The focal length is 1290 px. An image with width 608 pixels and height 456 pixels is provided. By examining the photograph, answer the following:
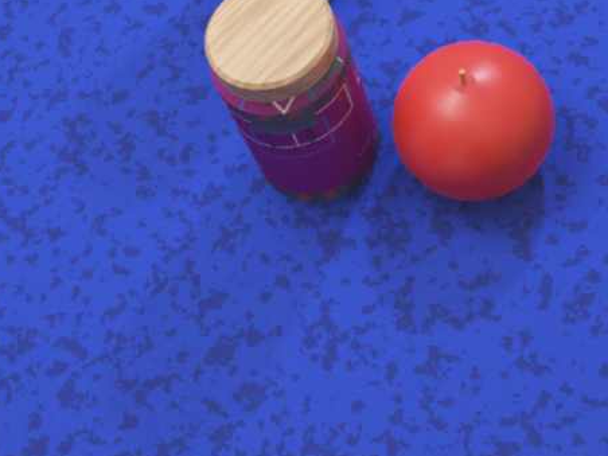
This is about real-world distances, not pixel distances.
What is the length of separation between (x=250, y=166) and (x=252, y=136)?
73 millimetres

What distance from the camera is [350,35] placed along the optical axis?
70.2cm

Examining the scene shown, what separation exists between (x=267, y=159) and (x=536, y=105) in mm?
129

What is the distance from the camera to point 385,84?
26.93 inches

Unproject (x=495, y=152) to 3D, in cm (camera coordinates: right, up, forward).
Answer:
(8.6, 3.4, 59.0)

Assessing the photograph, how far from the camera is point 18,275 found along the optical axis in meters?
0.684

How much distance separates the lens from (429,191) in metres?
0.652

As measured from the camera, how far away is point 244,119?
59.2 centimetres

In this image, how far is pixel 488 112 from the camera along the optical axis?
587mm

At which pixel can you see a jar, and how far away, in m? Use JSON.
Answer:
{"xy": [292, 88], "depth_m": 0.567}

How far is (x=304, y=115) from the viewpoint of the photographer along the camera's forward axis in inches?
22.95

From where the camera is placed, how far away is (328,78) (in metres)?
0.578

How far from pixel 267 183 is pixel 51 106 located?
142 mm

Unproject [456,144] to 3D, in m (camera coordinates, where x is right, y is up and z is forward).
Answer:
(0.069, 0.038, 0.590)

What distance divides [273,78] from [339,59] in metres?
0.036
